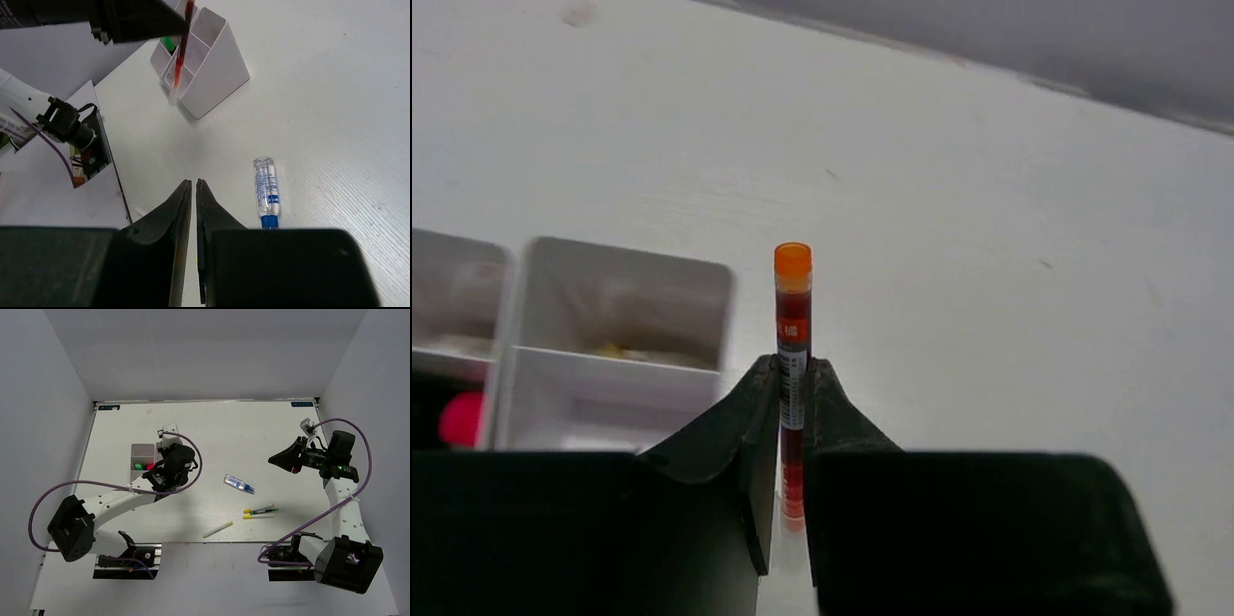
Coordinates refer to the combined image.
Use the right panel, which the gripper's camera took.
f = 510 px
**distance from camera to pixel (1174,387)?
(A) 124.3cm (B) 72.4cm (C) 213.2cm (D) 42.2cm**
D

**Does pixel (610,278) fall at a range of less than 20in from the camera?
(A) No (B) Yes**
B

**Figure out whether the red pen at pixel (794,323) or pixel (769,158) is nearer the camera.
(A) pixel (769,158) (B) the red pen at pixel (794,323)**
B

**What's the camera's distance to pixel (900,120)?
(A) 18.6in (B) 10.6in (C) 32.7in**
A

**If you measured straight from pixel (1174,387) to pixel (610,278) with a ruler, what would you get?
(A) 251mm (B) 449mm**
B

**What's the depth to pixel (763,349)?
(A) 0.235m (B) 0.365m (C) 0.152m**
B

